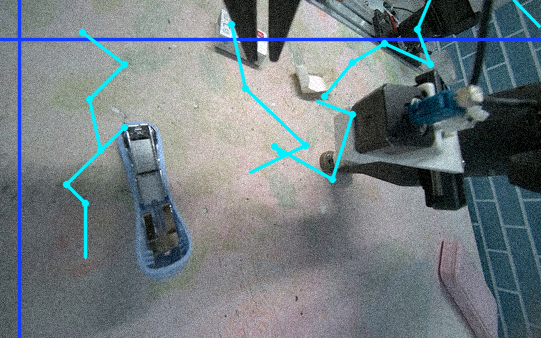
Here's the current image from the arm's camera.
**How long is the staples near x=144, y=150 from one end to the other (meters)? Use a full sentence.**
The estimate for the length of the staples near x=144, y=150 is 0.022 m.

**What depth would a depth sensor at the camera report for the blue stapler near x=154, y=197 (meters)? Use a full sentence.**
In this image, the depth of the blue stapler near x=154, y=197 is roughly 0.136 m.

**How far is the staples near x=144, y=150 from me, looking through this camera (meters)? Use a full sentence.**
The camera sees the staples near x=144, y=150 at a depth of 0.141 m.

